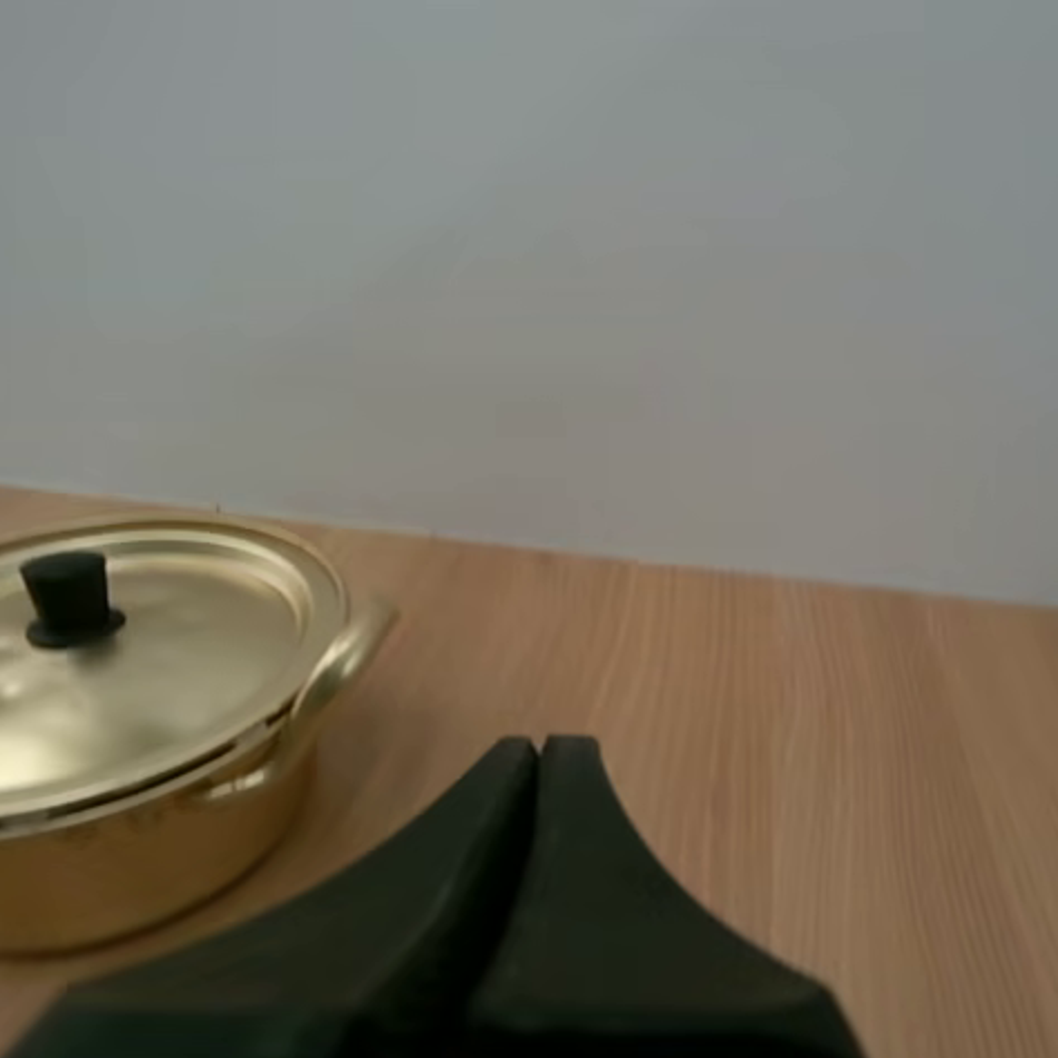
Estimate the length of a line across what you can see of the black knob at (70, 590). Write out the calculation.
Physical size ~ 3.0 cm
Endpoints: (65, 551), (78, 644)
Size in pixels = sqrt((78 - 65)**2 + (644 - 551)**2) = 94 px
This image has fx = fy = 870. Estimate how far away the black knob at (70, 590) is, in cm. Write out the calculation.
Distance = focal length * physical size / size in pixels = 870 * 3.0 / 94 = 27.8 cm
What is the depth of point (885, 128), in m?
0.392
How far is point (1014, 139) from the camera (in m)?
0.387
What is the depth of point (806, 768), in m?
0.354
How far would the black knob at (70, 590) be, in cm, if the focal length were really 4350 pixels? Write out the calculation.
Distance = focal length * physical size / size in pixels = 4350 * 3.0 / 94 = 138.8 cm
